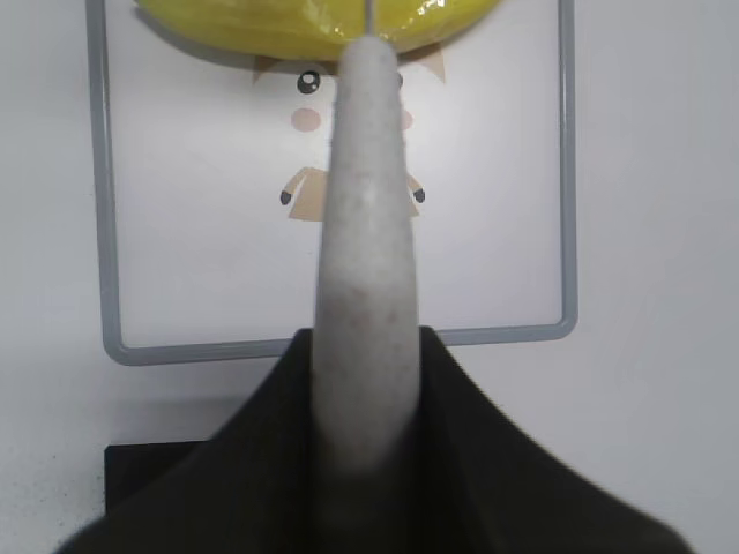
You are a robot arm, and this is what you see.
Looking through the camera, point (576, 397) is about 28 cm away.
Looking through the camera, point (579, 19) is about 27 cm away.
Looking through the camera, point (22, 119) is about 25 cm away.
Looking through the camera, point (58, 519) is about 26 cm away.
Looking through the camera, point (17, 94) is about 25 cm away.
Looking through the camera, point (632, 386) is about 28 cm away.
